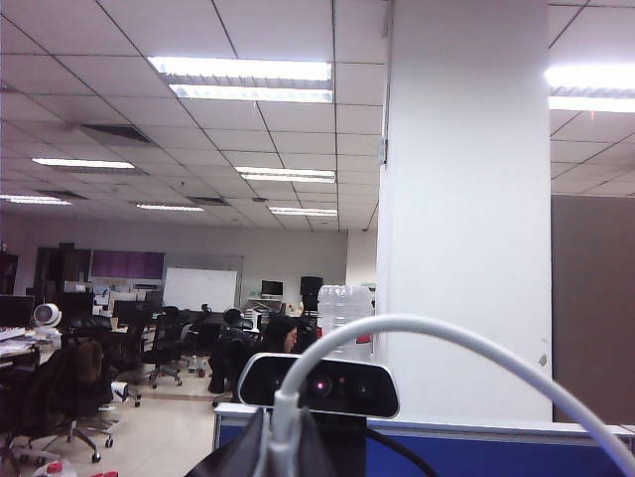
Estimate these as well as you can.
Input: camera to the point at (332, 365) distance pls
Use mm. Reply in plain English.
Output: Roughly 216 millimetres.
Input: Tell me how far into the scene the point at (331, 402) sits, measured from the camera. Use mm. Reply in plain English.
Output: About 205 millimetres.
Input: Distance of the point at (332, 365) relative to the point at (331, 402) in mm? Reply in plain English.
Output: 18 millimetres
